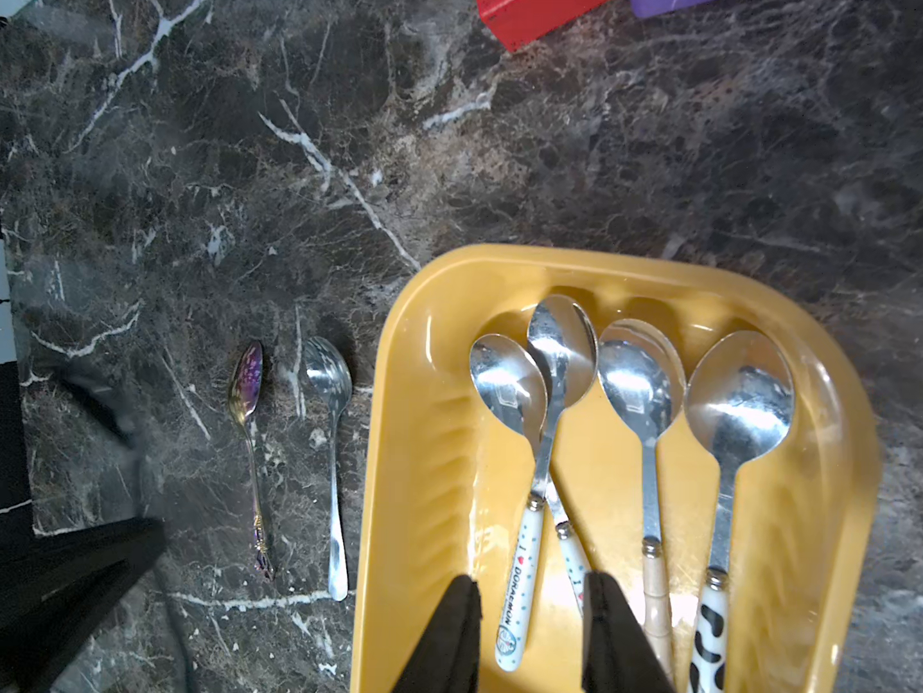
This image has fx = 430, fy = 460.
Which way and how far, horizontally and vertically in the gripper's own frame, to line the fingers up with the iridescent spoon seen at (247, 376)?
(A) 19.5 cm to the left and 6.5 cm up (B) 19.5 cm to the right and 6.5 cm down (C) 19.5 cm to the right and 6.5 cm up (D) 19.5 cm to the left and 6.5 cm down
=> D
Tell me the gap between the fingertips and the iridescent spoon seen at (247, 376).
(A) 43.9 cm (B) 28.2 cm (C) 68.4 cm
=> B
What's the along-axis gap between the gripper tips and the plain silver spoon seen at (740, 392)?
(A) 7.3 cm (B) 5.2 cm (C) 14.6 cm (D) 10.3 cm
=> A
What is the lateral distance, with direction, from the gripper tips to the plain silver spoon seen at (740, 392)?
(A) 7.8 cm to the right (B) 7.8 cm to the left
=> A
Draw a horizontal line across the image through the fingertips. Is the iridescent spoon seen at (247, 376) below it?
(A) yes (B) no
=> B
